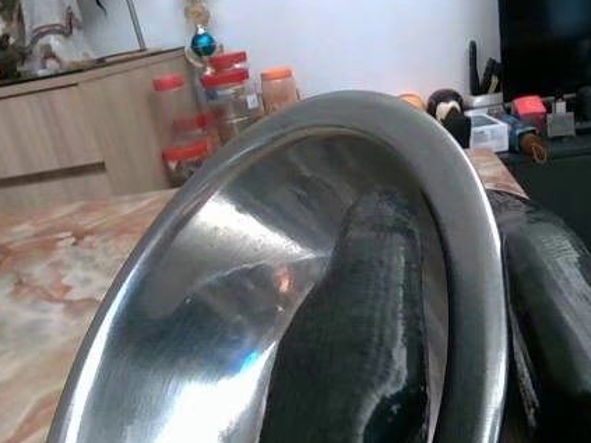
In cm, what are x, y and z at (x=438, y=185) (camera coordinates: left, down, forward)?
(-2.2, -0.6, 8.7)

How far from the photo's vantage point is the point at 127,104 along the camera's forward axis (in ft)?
3.995

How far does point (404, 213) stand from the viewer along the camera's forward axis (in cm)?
8.7

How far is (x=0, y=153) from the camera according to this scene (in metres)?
1.140

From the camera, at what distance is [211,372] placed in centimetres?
15.8

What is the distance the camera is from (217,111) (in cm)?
134.1

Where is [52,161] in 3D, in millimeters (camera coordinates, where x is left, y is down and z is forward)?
(470, -116, 1131)

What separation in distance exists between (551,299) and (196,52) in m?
1.593

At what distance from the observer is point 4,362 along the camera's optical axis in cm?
43.3

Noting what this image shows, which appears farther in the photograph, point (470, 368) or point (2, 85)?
point (2, 85)

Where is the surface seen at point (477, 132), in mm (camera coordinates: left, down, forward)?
(-391, -193, 1182)

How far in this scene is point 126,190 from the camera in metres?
1.173

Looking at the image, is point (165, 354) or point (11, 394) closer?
point (165, 354)

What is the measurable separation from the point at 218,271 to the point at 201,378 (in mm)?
30

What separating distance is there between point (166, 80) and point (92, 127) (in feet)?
0.820

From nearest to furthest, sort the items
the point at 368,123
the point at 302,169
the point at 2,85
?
the point at 368,123 < the point at 302,169 < the point at 2,85

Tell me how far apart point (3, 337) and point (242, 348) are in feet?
1.274

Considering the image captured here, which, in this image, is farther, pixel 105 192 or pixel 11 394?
pixel 105 192

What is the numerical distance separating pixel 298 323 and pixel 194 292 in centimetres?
9.9

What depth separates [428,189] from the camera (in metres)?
0.088

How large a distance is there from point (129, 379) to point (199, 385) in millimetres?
18

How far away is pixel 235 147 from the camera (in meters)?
0.149

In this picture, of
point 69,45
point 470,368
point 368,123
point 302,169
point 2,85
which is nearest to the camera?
point 470,368
